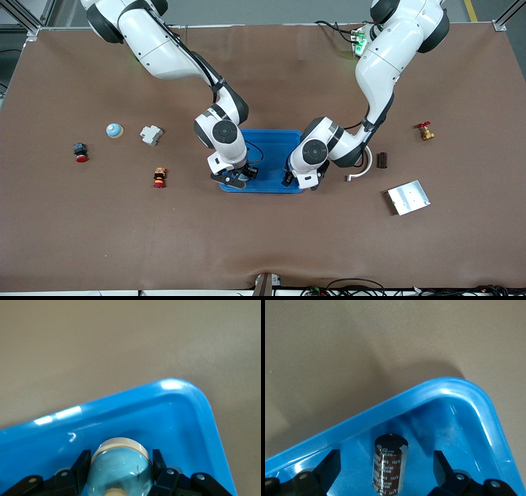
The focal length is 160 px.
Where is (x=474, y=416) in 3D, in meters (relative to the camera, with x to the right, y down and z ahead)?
(0.055, 0.012, 0.112)

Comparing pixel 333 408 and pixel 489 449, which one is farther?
pixel 333 408

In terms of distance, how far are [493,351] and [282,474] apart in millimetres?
241

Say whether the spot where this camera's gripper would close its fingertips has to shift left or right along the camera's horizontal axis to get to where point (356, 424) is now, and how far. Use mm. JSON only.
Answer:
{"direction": "left", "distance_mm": 18}

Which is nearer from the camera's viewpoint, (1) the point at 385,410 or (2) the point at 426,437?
(1) the point at 385,410

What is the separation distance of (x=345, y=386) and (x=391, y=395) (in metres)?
0.042

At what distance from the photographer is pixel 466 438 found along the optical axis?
0.143m

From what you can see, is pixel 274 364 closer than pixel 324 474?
No

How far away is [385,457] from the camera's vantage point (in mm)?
127

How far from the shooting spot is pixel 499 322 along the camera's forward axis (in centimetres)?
11.6

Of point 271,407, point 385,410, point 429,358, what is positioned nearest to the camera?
point 385,410

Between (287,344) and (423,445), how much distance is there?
0.150 meters

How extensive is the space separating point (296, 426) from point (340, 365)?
0.262ft

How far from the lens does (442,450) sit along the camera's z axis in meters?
0.150

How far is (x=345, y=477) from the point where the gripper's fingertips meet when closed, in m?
0.049

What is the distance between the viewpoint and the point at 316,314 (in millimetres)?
124

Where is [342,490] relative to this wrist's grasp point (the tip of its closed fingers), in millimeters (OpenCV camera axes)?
(-50, 38, 9)

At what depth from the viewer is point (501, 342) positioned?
0.120 meters

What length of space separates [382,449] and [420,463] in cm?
4.9

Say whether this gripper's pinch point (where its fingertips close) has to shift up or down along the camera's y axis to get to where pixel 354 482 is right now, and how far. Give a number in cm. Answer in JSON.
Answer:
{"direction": "down", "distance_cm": 2.7}

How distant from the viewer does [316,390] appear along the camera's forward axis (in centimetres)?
14.3

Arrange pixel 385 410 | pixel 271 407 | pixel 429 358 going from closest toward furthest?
1. pixel 385 410
2. pixel 429 358
3. pixel 271 407

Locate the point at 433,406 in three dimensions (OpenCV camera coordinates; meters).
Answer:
(0.032, 0.006, 0.137)

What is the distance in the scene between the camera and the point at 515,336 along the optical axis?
11.8 centimetres

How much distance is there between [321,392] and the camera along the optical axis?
0.470 feet

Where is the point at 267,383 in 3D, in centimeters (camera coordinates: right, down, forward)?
(-12.0, -1.5, 14.5)

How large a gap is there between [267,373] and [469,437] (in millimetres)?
190
